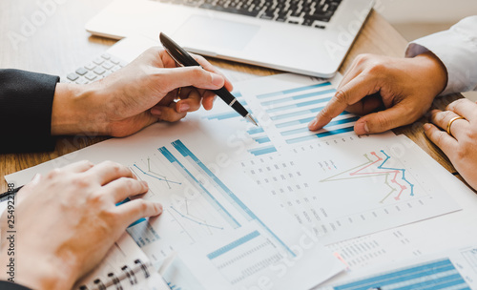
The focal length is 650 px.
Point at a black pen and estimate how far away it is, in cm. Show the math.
Position in the image: (192, 62)
Edge pixels: (159, 35), (258, 125)
Span in pixels = √((258 − 159)² + (125 − 35)²) = 134 px
Actual span ≈ 12.5 cm
Distance = focal length × actual span / span in pixels = 650 × 12.5 / 134 = 60.6 cm
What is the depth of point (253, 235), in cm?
51.6
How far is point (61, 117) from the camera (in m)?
0.59
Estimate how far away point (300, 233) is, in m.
0.52
